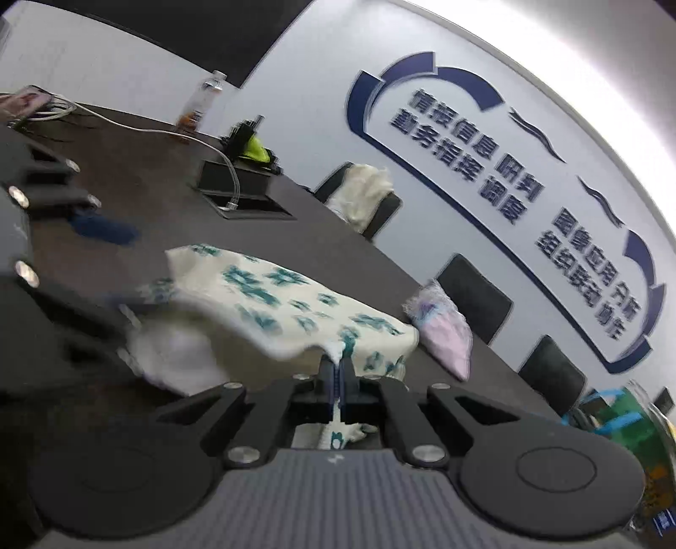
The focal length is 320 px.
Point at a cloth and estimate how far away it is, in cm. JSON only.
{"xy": [355, 201], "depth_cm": 193.2}
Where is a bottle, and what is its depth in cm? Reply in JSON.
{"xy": [210, 88], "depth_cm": 66.2}
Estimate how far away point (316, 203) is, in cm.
113.5
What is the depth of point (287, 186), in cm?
105.0
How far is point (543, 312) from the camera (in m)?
2.467
